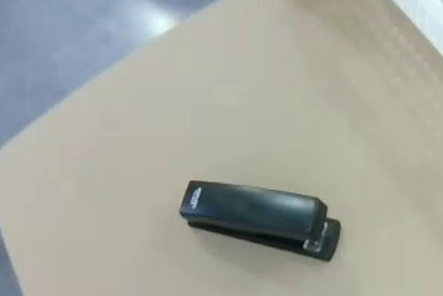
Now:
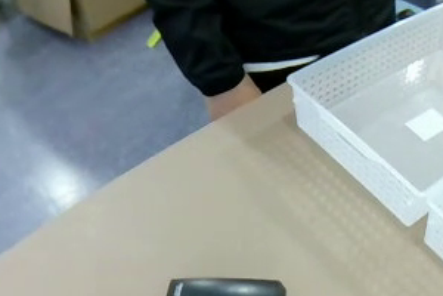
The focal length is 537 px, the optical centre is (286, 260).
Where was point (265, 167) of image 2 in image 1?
[327, 34]
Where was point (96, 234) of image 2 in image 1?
[117, 113]
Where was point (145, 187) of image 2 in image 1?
[178, 54]
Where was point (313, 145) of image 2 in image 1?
[392, 9]
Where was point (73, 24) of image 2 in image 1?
out of view
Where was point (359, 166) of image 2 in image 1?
out of view
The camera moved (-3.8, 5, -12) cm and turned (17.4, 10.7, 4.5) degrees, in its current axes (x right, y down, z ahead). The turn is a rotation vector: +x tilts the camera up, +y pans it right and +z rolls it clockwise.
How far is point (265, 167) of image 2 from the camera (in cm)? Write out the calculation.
Match in image 1: (327, 34)
Lens distortion: too large to triangulate
Depth by eye ≈ 61.2 cm
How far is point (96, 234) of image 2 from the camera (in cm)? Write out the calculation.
Match in image 1: (117, 113)
Lens distortion: too large to triangulate
Depth by eye ≈ 56.9 cm
